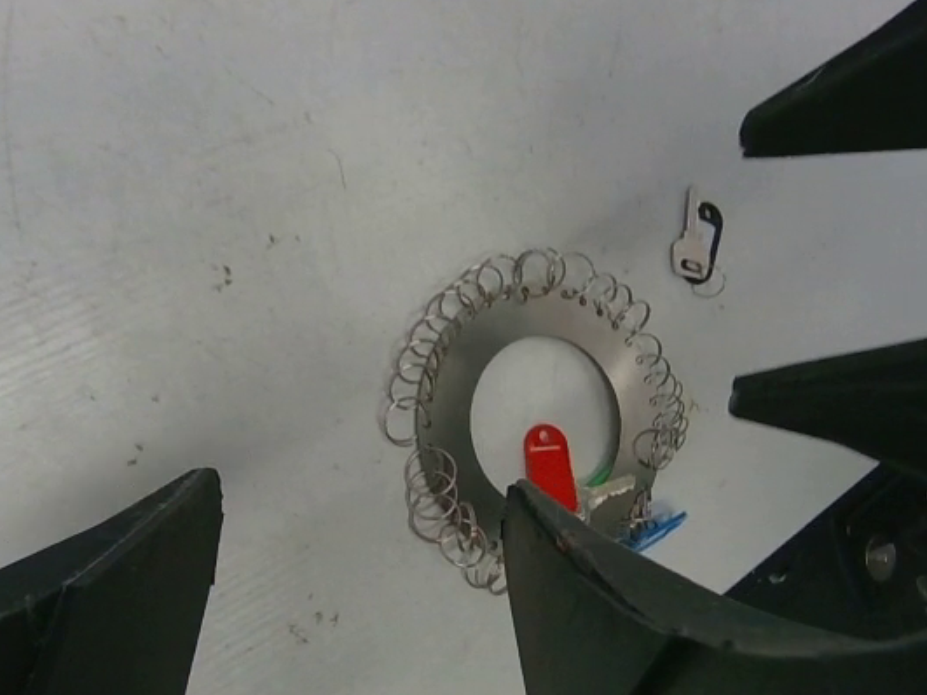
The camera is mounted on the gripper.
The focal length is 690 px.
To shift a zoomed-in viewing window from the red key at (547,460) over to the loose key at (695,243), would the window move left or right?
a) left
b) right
b) right
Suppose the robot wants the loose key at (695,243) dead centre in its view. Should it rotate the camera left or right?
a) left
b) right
b) right
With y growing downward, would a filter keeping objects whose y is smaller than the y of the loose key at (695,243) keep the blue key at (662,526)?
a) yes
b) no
b) no
